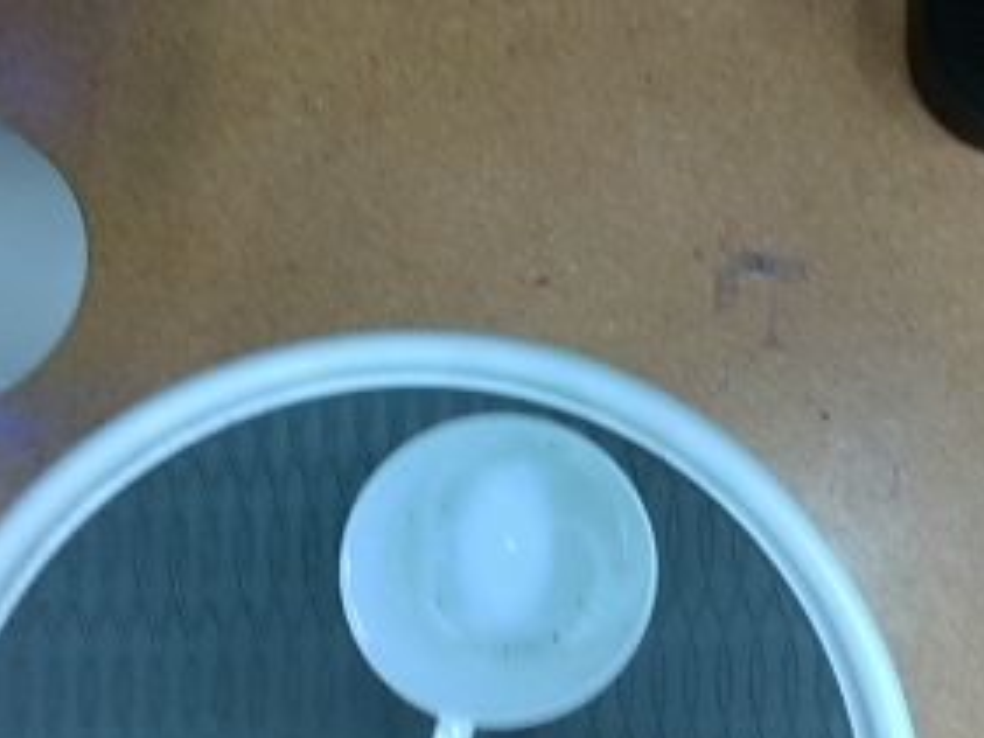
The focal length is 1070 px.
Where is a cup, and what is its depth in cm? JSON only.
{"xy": [502, 557], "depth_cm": 31.6}
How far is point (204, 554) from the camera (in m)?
0.33
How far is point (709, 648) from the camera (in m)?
0.33
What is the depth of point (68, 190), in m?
0.51
